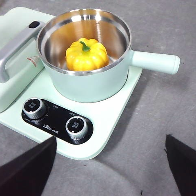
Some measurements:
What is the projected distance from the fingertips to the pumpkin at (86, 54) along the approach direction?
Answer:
approx. 23.3 cm
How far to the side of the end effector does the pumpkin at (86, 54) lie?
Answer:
left: 4.4 cm
